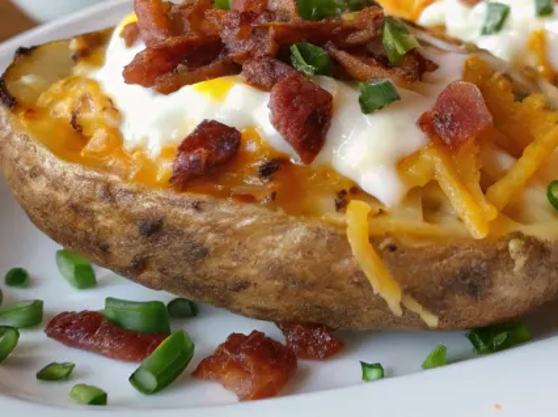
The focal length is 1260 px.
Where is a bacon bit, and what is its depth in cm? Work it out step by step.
Pixel: (101, 336)
Opposite edges: (47, 323), (155, 348)
Size in pixels = √((155 − 47)² + (348 − 323)²) = 111 px
Actual size ≈ 1.9 cm
Depth = focal length × actual size ÷ size in pixels = 1260 × 1.9 ÷ 111 = 21.6 cm
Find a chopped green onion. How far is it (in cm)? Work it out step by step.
Pixel: (138, 315)
Opposite edges: (105, 309), (169, 322)
Size in pixels = √((169 − 105)² + (322 − 309)²) = 65 px
Actual size ≈ 1.2 cm
Depth = focal length × actual size ÷ size in pixels = 1260 × 1.2 ÷ 65 = 23.3 cm
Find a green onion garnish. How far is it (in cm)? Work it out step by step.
Pixel: (164, 364)
Opposite edges: (138, 388), (190, 337)
Size in pixels = √((190 − 138)² + (388 − 337)²) = 73 px
Actual size ≈ 1.2 cm
Depth = focal length × actual size ÷ size in pixels = 1260 × 1.2 ÷ 73 = 20.7 cm
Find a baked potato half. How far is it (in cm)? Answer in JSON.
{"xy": [290, 198], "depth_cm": 21.8}
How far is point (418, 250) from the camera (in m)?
0.214
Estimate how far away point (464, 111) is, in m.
0.226
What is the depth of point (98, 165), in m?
0.228
